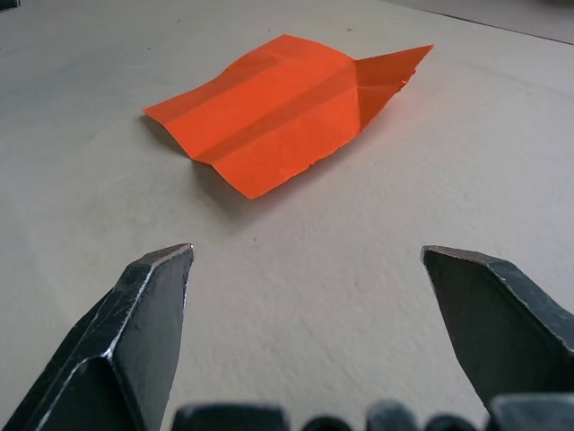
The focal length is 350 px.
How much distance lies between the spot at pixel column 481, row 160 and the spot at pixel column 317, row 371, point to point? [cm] 14.3cm.
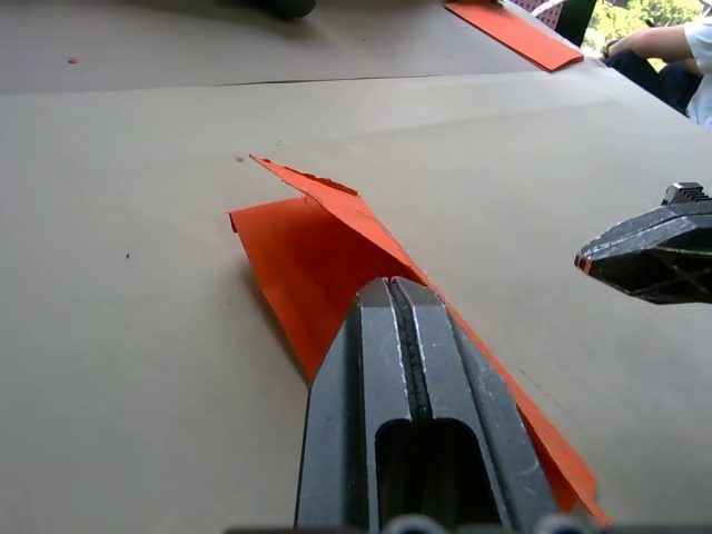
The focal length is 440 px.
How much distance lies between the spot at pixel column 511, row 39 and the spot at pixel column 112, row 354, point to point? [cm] 55.9cm.
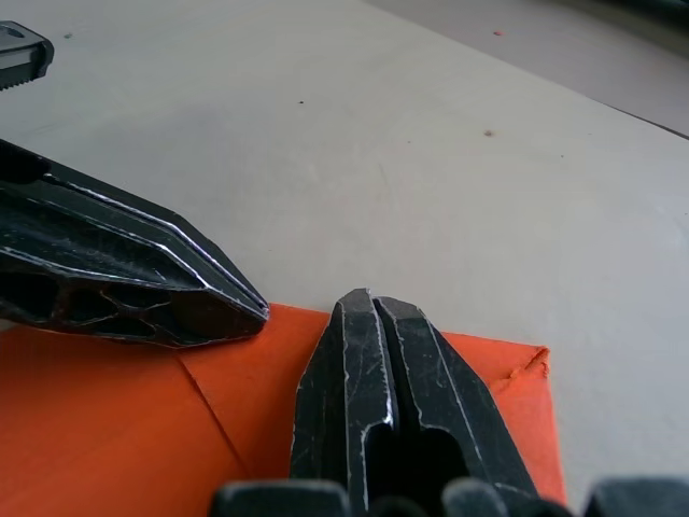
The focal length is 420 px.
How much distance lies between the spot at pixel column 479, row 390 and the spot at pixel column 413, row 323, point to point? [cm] 1.8cm.
